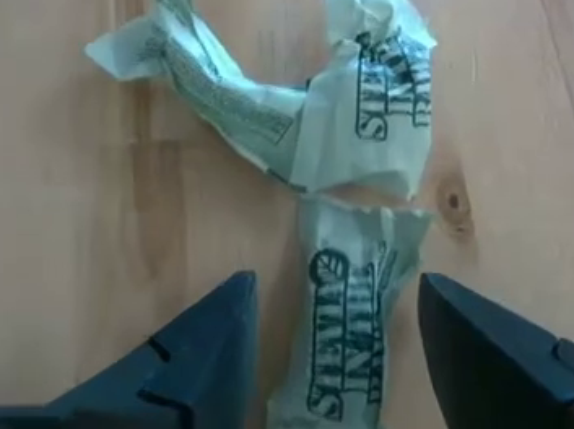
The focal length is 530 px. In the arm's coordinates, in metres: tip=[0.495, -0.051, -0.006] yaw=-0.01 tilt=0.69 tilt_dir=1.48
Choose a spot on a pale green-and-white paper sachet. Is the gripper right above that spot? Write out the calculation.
Pale green-and-white paper sachet: pixel (340, 333)
Going straight down, the gripper lands at: (349, 301)
Offset right in the image ≈ -0.002 m
Offset up in the image ≈ -0.008 m
Image right, in the arm's axes = (cos(yaw), sin(yaw)) = (cos(-0.01), sin(-0.01)) = (1.000, -0.010)
Image up, in the arm's axes = (-sin(yaw), cos(yaw)) = (0.010, 1.000)
Move = offset right × image right + offset up × image up = -0.002 × (1.000, -0.010) + (-0.008) × (0.010, 1.000) = (-0.002, -0.008) m
New position = tip + move = (0.495, -0.051) + (-0.002, -0.008) = (0.493, -0.059) m
Length of the move = √((-0.002)² + (-0.008)²) = 0.008 m
Lined up (within 0.02 m)? 0.008 < 0.02, so yes
